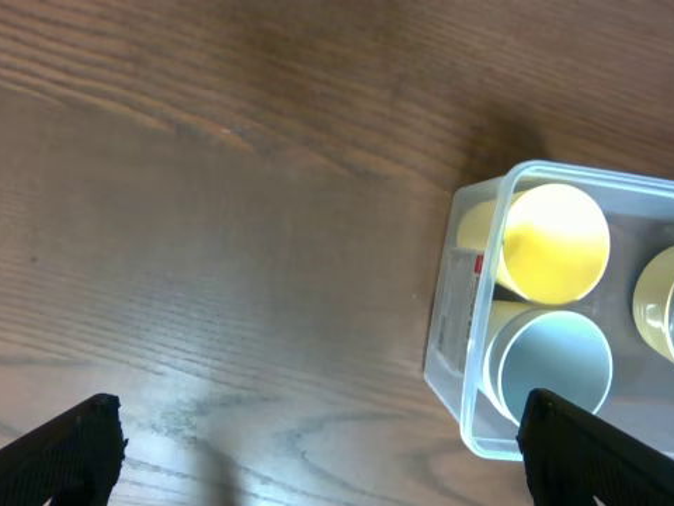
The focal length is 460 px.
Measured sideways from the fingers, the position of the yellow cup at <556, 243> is 169 mm right.
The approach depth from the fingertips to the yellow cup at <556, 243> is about 213 mm.
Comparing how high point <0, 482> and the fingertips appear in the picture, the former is lower.
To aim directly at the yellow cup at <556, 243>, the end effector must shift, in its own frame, down.
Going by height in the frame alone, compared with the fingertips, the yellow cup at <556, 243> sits higher.
